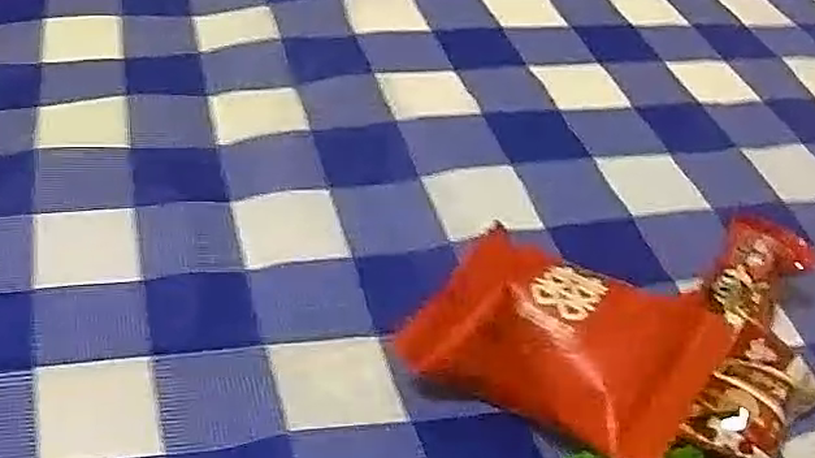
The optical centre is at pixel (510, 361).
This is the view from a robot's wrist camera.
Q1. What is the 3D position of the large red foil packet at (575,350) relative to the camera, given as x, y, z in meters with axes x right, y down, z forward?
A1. (0.022, 0.009, 0.206)

